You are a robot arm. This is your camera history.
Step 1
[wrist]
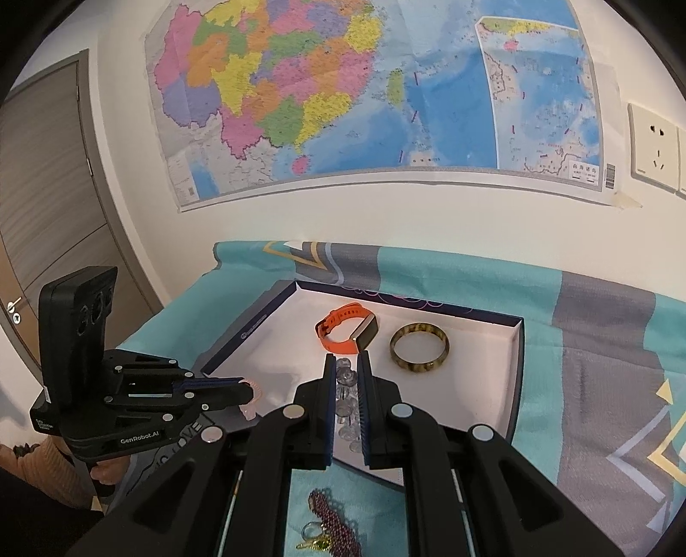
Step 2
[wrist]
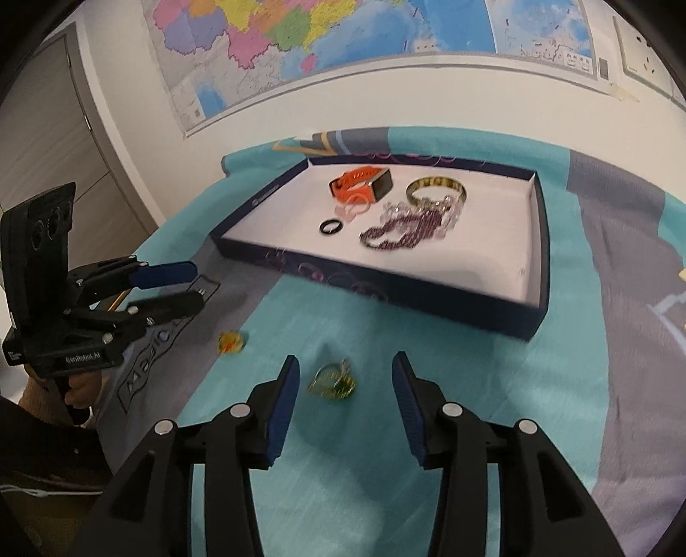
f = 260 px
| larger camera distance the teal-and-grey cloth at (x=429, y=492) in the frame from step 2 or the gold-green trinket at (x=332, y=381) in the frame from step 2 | The gold-green trinket |
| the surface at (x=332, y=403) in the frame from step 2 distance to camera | 13.6 centimeters |
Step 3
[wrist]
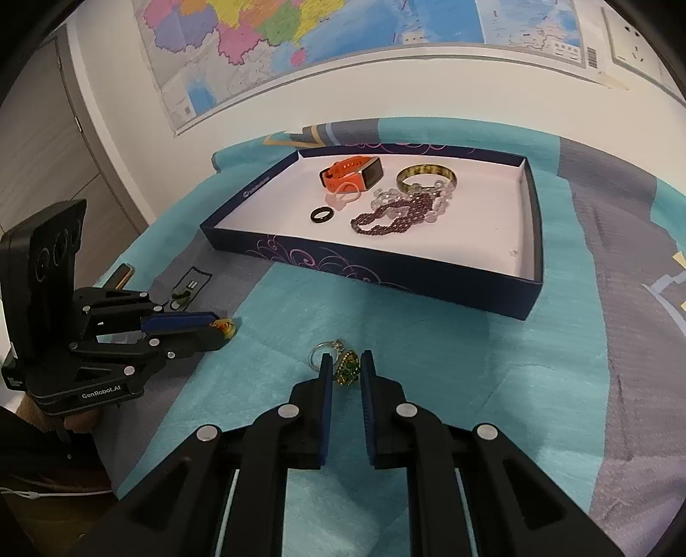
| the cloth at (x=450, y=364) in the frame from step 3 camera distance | 12.4 centimeters |
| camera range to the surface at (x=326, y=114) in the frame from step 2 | 35.9 centimeters |
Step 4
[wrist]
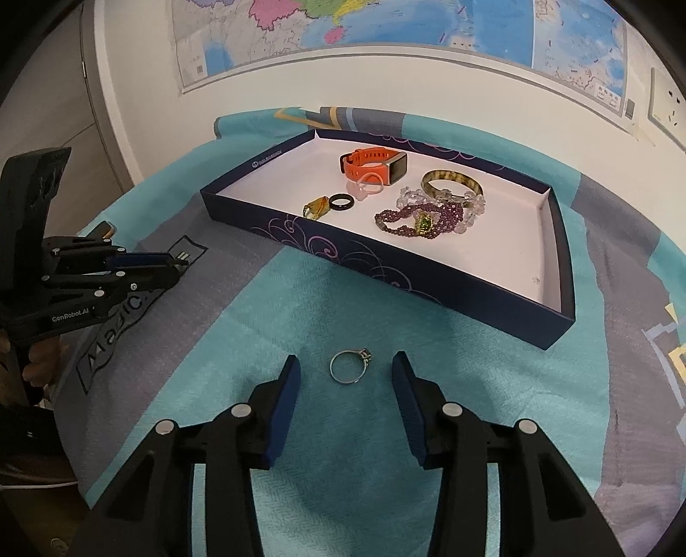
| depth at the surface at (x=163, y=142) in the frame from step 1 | 50.4 centimeters |
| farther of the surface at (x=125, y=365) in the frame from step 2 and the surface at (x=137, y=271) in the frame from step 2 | The surface at (x=125, y=365) in the frame from step 2 |
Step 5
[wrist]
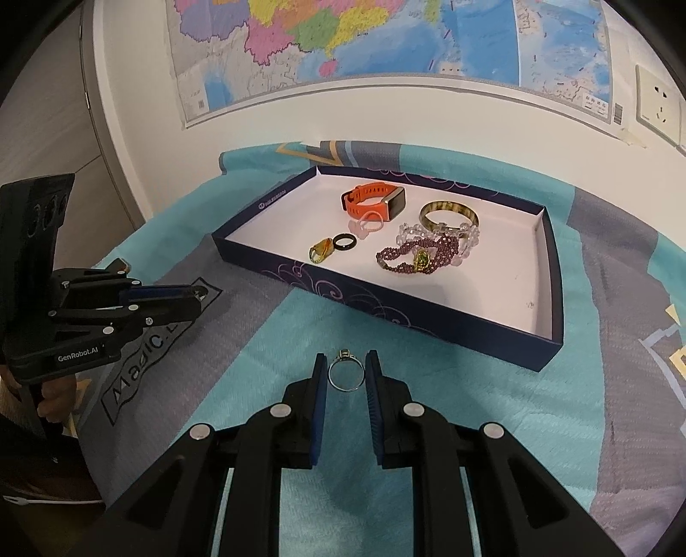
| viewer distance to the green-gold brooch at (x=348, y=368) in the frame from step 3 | 13.1 centimeters |
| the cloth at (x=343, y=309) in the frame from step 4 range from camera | 15.1 centimeters |
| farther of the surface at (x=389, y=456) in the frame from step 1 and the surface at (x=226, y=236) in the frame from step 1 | The surface at (x=226, y=236) in the frame from step 1 |
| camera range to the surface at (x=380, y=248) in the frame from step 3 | 19.2 centimeters |
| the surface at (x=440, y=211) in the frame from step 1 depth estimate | 30.1 centimeters |
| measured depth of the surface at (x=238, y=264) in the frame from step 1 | 55.2 centimeters |
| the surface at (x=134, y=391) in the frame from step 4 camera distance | 11.7 centimeters |
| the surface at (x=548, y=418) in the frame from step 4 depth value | 9.6 centimeters |
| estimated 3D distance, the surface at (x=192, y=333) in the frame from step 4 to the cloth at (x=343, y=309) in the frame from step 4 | 9.6 centimeters |
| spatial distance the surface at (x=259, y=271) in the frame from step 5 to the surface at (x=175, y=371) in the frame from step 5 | 11.2 centimeters |
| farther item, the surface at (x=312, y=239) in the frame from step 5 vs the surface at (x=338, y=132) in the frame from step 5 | The surface at (x=338, y=132) in the frame from step 5 |
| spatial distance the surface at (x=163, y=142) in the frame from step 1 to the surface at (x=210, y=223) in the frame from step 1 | 30.1 centimeters |
